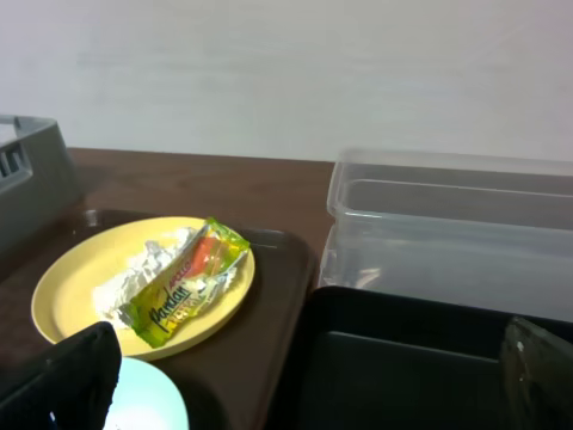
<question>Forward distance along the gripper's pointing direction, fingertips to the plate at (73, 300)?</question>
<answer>20.0 centimetres.</answer>
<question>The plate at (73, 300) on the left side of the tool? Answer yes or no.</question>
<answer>Yes.</answer>
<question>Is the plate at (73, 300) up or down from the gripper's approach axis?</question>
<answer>Down.</answer>
